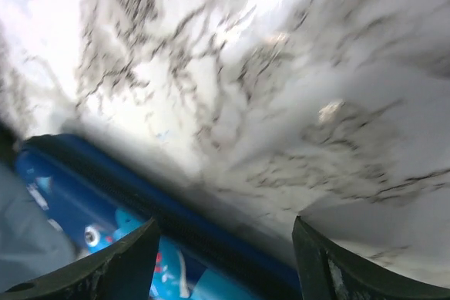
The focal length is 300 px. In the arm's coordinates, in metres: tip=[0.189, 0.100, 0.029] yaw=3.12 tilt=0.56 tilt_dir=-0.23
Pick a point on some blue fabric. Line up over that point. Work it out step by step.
Blue fabric: at (28, 248)
Spot straight below the gripper: (243, 204)
Error right in the picture ≈ -0.219 m
Error up in the picture ≈ -0.133 m
Picture right, in the arm's axes = (cos(yaw), sin(yaw)) = (cos(3.12), sin(3.12)) = (-1.000, 0.022)
Picture up, in the arm's axes = (-sin(yaw), cos(yaw)) = (-0.022, -1.000)
Move = error right × picture right + error up × picture up = -0.219 × (-1.000, 0.022) + (-0.133) × (-0.022, -1.000) = (0.222, 0.128) m
Target = tip + move = (0.189, 0.100) + (0.222, 0.128) = (0.411, 0.228) m
Distance to move = √(0.222² + 0.128²) = 0.256 m
Lined up already (within 0.02 m)? 0.256 ≥ 0.02, so no
